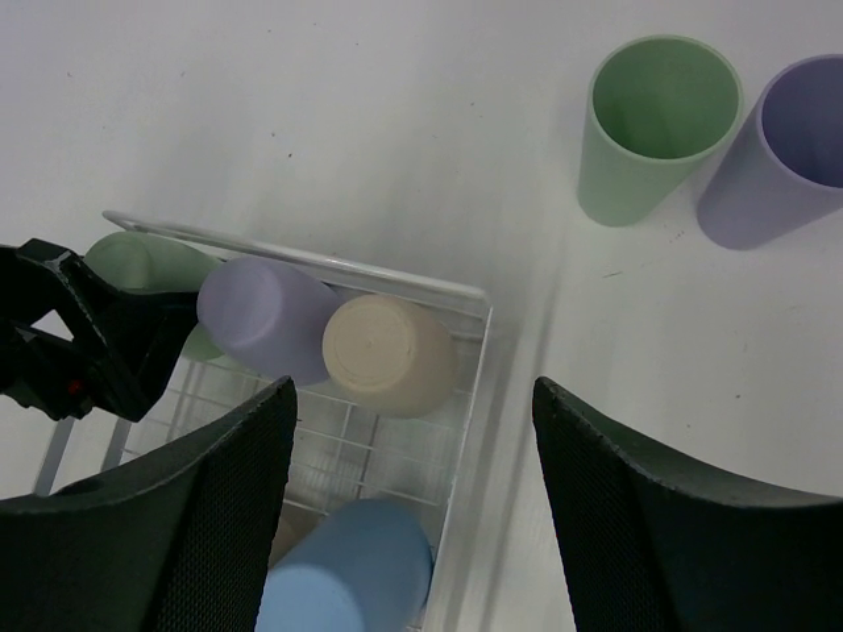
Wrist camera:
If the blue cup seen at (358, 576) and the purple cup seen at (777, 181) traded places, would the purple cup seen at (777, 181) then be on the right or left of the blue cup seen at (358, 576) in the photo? left
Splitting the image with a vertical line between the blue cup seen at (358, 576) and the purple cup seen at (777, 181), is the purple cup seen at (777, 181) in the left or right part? right
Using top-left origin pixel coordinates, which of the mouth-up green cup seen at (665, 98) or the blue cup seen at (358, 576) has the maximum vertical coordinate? the blue cup
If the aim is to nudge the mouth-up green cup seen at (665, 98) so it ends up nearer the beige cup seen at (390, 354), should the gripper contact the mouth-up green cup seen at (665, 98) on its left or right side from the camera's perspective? right
